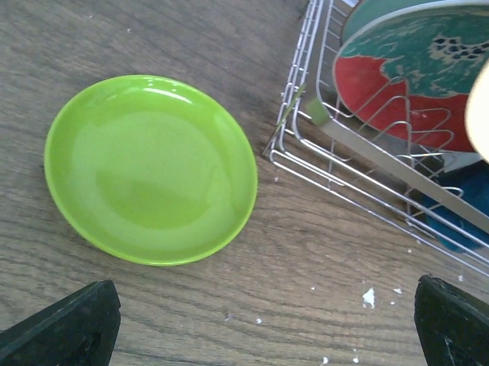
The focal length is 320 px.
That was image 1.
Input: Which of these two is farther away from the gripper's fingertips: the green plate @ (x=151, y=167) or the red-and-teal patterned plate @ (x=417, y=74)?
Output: the red-and-teal patterned plate
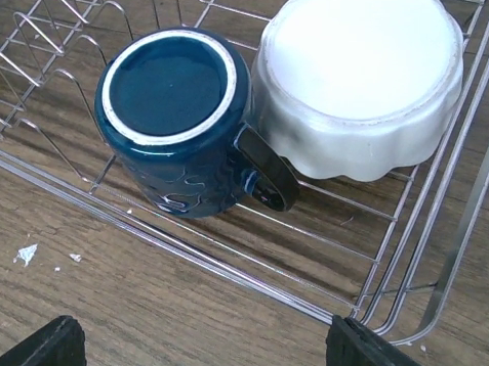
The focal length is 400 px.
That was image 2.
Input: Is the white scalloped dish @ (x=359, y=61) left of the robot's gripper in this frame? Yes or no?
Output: no
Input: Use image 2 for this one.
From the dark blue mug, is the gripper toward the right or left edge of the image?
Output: right
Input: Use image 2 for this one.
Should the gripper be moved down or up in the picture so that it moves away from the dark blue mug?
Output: down
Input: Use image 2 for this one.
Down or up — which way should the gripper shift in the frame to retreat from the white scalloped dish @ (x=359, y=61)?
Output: down
